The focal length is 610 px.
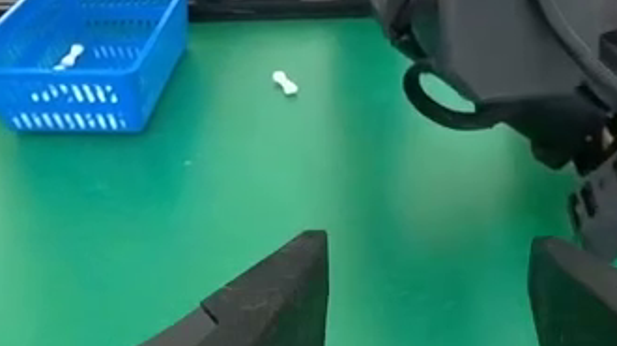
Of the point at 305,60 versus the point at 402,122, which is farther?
the point at 305,60

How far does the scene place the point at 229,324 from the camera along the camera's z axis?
72mm

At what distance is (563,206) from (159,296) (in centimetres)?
22.9

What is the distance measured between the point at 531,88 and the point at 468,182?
13.8 centimetres

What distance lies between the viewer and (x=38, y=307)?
312 mm

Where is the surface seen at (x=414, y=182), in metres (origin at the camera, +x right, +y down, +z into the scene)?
(0.065, 0.006, 0.367)

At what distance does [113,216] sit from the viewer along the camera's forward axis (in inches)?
14.20

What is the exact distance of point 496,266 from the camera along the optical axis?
1.023ft

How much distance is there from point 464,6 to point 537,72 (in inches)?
1.60

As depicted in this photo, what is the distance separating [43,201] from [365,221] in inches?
7.47

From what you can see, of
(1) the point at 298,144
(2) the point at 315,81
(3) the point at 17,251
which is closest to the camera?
(3) the point at 17,251

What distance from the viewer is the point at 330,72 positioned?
470 mm

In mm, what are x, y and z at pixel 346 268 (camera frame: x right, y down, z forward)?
(21, 50, 319)

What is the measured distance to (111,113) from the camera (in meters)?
0.400

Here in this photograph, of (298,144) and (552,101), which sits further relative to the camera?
(298,144)

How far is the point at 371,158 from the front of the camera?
389mm

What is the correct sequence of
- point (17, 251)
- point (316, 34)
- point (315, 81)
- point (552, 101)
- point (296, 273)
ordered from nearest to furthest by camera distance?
point (296, 273) → point (552, 101) → point (17, 251) → point (315, 81) → point (316, 34)

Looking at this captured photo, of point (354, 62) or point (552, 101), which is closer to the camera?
point (552, 101)

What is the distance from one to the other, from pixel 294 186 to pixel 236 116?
3.41 inches

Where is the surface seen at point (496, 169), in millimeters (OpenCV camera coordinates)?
(119, -2, 374)

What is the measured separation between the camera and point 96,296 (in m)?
0.315

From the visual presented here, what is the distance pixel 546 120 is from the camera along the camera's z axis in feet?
1.008

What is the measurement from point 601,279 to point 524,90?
0.540ft
